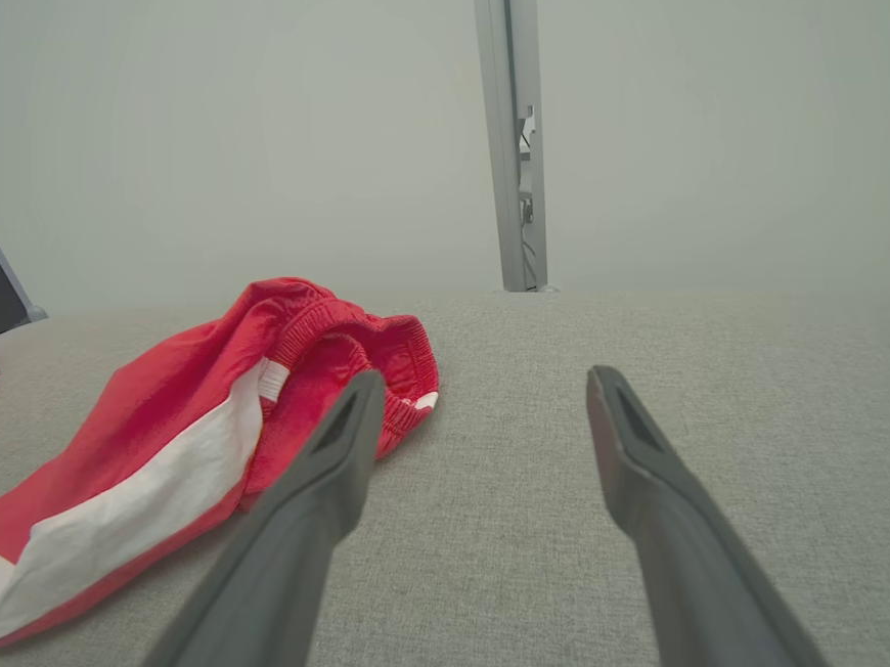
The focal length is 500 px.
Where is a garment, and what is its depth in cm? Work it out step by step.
Position in the image: (208, 412)
Opposite edges: (119, 370), (204, 531)
Size in pixels = √((204 - 119)² + (531 - 370)²) = 182 px
Actual size ≈ 8.7 cm
Distance from the camera = focal length × actual size / size in pixels = 500 × 8.7 / 182 = 23.9 cm
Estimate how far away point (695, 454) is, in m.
0.265
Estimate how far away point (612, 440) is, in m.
0.088
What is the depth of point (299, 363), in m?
0.291
